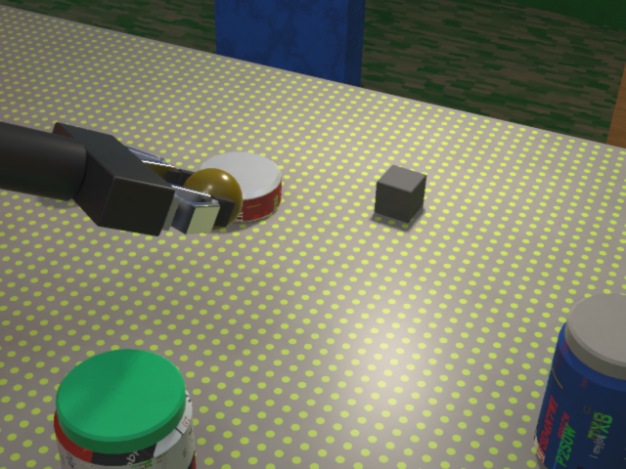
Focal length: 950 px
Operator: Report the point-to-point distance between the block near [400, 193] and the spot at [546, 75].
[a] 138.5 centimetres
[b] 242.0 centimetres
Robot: b
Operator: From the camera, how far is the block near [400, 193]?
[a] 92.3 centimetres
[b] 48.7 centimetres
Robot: a
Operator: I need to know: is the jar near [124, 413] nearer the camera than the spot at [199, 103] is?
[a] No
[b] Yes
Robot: b
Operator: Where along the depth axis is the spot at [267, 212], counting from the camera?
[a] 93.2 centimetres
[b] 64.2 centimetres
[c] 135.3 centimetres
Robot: a
